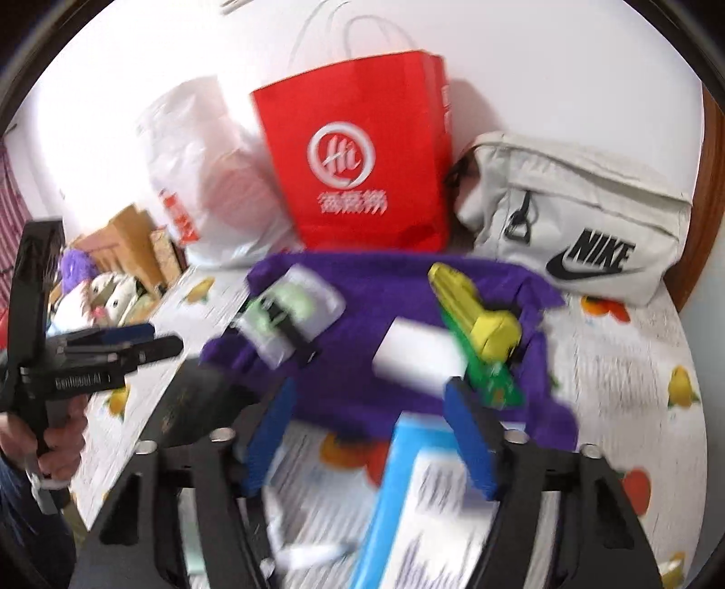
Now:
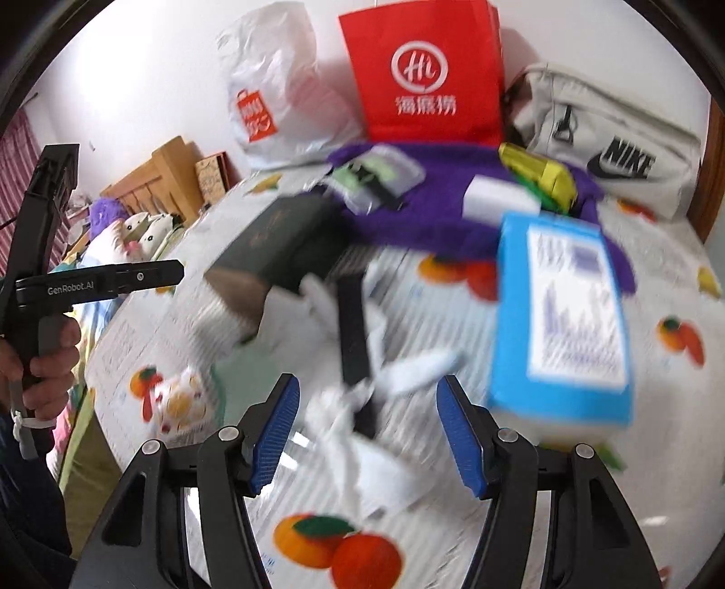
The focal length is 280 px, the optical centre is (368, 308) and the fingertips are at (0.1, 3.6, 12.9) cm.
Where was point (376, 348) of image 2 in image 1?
[275, 534]
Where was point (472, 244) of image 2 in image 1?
[377, 424]
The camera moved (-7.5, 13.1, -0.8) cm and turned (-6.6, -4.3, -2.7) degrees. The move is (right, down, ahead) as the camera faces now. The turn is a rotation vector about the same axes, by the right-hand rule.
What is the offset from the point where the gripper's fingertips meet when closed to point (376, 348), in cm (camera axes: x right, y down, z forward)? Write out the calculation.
In image 1: (275, 534)
Lens distortion: too large to triangulate
Estimated depth ≈ 19.4 cm
Right of the camera = (x - centre x) * depth / focal length = (376 - 368) * 19.4 / 280 = 0.6 cm
Down from the camera = (y - centre y) * depth / focal length = (348 - 308) * 19.4 / 280 = 2.8 cm
From the fingertips = (right, down, depth) - fingertips = (0.6, 2.8, 19.4) - (0.1, 3.6, 12.9) = (0.5, -0.8, 6.5) cm
Between the fingers? no
